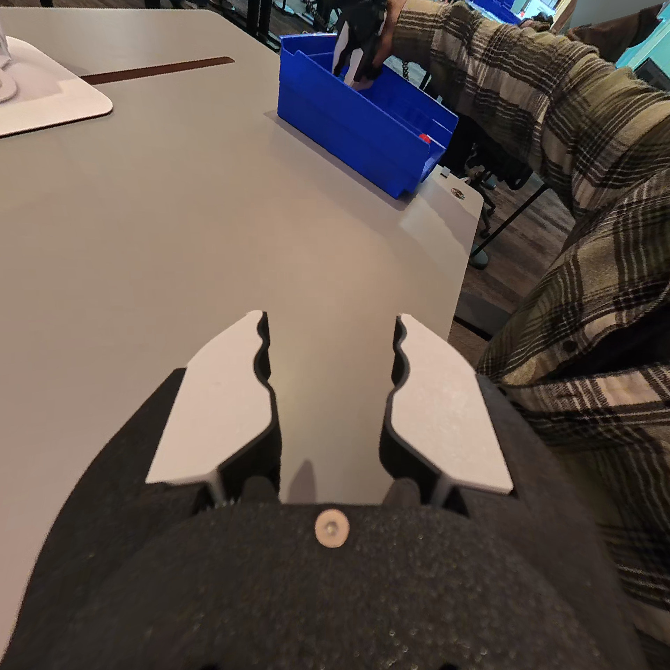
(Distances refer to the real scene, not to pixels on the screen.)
[request] how far between the point at x=548, y=155 and the point at x=458, y=269
A rough figure will do.
[reply] around 0.19 m
[request] How far away from the viewer does the point at x=474, y=631 sit? A rough figure will do.
[reply] around 0.04 m
[request] how far apart the point at x=401, y=332 and the point at x=474, y=631
A rough figure will do.
[reply] around 0.09 m
[request] Kindly provide the distance between the point at x=287, y=88 and the point at x=370, y=317. A rough figure will do.
[reply] around 0.42 m
